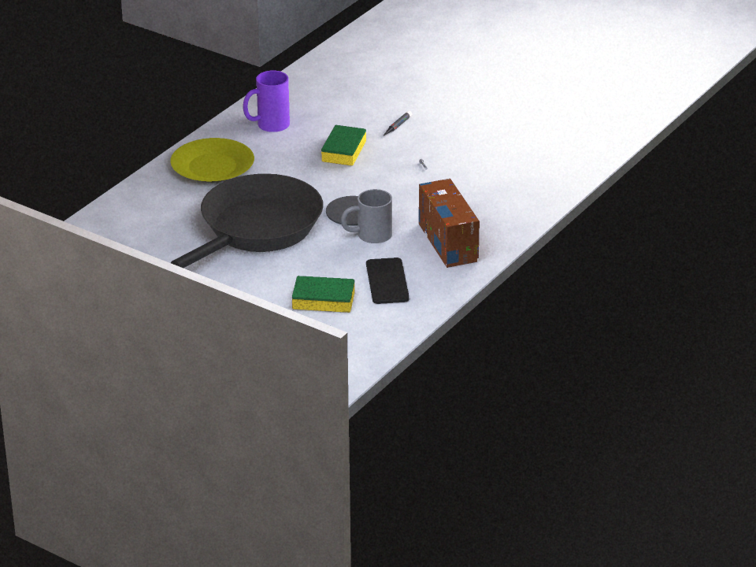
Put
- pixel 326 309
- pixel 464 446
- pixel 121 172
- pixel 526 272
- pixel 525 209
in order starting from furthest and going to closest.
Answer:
1. pixel 121 172
2. pixel 526 272
3. pixel 464 446
4. pixel 525 209
5. pixel 326 309

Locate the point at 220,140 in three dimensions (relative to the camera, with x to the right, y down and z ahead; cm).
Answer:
(-32.6, -29.5, 492.6)

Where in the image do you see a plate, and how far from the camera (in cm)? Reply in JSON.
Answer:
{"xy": [212, 159], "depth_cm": 488.9}

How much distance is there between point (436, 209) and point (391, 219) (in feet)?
0.372

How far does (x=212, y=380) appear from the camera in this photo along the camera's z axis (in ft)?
14.199

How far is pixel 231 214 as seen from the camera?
15.470ft

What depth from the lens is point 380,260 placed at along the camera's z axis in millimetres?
4570

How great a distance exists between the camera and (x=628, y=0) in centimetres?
546.9

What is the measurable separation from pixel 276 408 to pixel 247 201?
0.630 meters

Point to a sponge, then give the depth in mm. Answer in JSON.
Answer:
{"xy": [343, 145], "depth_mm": 4882}

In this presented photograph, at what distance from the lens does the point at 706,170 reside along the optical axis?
6.110 metres

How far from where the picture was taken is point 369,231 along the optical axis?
4.621m

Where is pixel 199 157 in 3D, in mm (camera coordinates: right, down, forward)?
(-366, -258, 4895)

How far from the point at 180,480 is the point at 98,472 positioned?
8.64 inches

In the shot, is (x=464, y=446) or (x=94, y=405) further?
(x=464, y=446)

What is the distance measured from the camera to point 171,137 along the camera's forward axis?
6261 mm

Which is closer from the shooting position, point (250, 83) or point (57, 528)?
point (57, 528)

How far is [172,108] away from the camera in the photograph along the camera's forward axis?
20.953 ft

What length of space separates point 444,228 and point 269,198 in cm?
42.1
